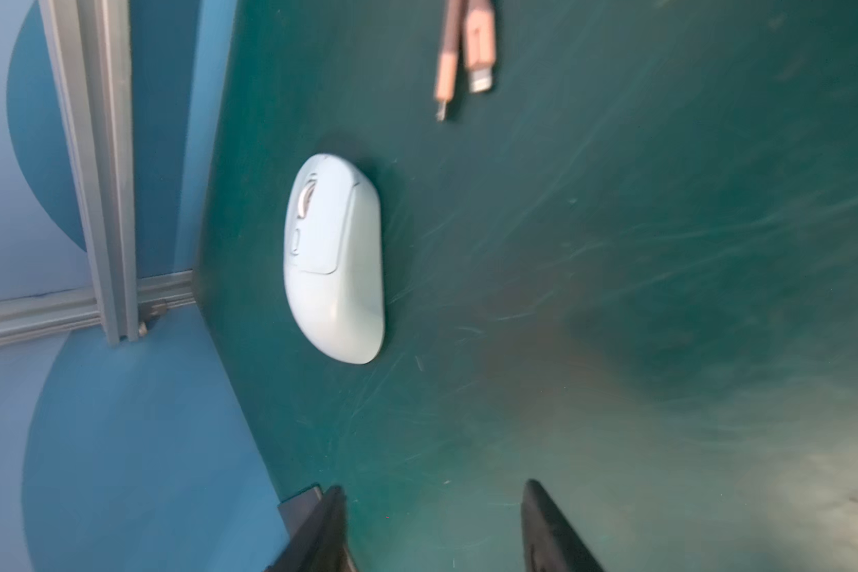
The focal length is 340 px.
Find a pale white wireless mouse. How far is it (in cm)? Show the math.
Pixel: (333, 260)
Edge pixels: (328, 155), (336, 358)
Apparent size = √((336 - 328)² + (358 - 155)²) = 203 px
Actual size ≈ 10.2 cm
Distance = focal length · actual size / apparent size = 340 · 10.2 / 203 = 17.1 cm
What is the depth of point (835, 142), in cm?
7.4
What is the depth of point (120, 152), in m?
0.231
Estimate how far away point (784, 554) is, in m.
0.096
